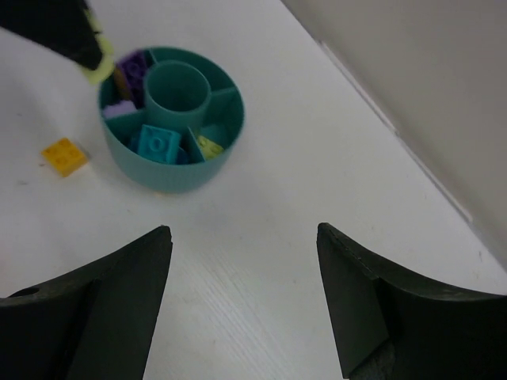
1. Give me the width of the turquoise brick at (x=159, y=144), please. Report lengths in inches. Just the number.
1.5
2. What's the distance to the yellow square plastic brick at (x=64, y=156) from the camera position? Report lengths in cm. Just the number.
33.9
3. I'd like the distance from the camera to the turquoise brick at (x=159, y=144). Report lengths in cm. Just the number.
30.2
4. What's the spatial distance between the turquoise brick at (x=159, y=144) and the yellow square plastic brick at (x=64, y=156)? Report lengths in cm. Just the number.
12.2
